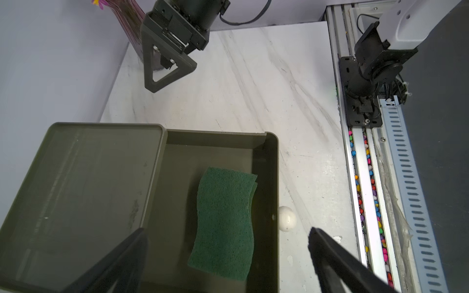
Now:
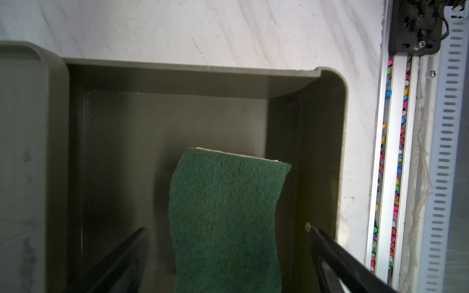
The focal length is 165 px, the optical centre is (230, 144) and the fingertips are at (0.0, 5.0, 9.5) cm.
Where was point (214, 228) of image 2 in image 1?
[218, 204]
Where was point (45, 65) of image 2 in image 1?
[163, 132]
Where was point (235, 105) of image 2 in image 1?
[235, 152]
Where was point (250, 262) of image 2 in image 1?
[236, 224]
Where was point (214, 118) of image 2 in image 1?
[223, 158]
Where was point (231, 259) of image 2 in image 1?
[226, 222]
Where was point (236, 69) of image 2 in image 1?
[231, 132]
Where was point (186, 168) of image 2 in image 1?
[207, 175]
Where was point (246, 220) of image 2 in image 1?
[234, 201]
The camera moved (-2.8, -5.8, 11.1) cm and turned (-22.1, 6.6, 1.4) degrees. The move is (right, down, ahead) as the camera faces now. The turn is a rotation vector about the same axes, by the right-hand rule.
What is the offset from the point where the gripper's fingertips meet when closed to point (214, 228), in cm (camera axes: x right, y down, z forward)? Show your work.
Same point in image 1: (218, 204)
Lens distortion: small
With the camera's turn undone = (218, 204) rotated by (22.1, -6.6, -1.4) degrees = (200, 139)
Parallax in y = 139 - 228 = -89 px
Pixels from centre = 139 - 144 = -5 px
Depth = (focal length * move down - pixels from centre * move ahead) / parallax = (165 * (-5.8) - (-5) * 11.1) / (-89) = (-957 - (-55.5)) / (-89) = -901.5 / (-89) = 10.1 cm
Right of the camera: about -1.0 cm
Down from the camera: about 4.8 cm
From the fingertips = (right, down, depth) - fingertips = (-1.0, 4.8, 10.1) - (0.0, 5.0, 9.5) = (-1.0, -0.2, 0.6) cm
If I closed now, would that point be between the fingertips? maybe
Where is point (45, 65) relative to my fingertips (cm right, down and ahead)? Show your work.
Same point in image 1: (163, 132)
Lens distortion: small
With the camera's turn undone = (163, 132) rotated by (22.1, -6.6, -1.4) degrees = (129, 62)
Parallax in x = 129 - 45 = 84 px
Pixels from centre = 129 - 230 = -101 px
Depth = (focal length * move right - pixels from centre * move ahead) / parallax = (165 * (-2.8) - (-101) * 11.1) / 84 = (-462 - (-1121.1)) / 84 = 659.1 / 84 = 7.8 cm
Right of the camera: about -8.8 cm
Down from the camera: about -3.5 cm
From the fingertips = (right, down, depth) - fingertips = (-8.8, -3.5, 7.8) - (0.0, 5.0, 9.5) = (-8.8, -8.5, -1.7) cm
If I closed now, would that point be between the fingertips? no
